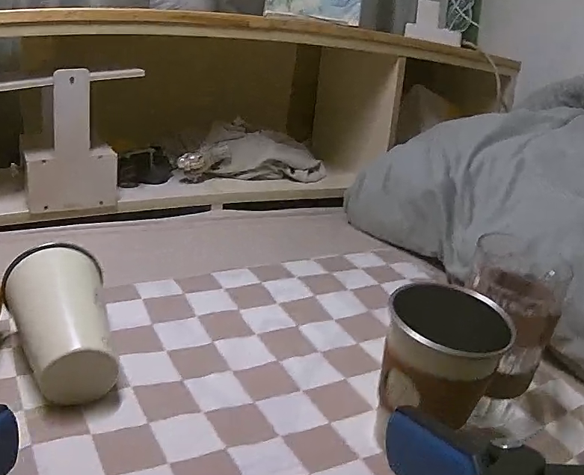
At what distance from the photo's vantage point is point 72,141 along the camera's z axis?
721 mm

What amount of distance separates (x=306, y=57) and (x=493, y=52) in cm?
44.8

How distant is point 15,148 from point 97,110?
0.180 metres

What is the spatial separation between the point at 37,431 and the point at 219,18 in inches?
25.01

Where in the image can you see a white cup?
(61,323)

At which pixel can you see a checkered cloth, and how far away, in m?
[203, 391], 0.396 m

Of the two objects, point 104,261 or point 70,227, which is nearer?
point 104,261

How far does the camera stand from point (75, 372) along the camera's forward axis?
342 millimetres

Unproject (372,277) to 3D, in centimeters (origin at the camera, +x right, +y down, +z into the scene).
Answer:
(8.6, 4.2, 59.2)

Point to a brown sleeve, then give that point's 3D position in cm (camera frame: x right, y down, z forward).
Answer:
(434, 395), at (8.9, 9.3, 32.2)

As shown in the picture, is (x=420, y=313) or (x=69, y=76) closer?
(x=420, y=313)

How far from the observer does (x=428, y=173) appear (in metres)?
0.833

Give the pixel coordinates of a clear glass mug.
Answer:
(522, 313)

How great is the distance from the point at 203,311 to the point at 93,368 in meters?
0.155

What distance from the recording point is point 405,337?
0.320 m

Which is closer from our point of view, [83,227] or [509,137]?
[83,227]

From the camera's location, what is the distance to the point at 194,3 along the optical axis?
3.421ft

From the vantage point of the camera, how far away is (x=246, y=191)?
91.6cm

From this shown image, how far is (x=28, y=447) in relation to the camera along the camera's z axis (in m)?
0.310

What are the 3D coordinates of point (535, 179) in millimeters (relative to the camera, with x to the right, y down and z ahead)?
(341, -84, 726)

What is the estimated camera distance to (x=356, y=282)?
0.583 m
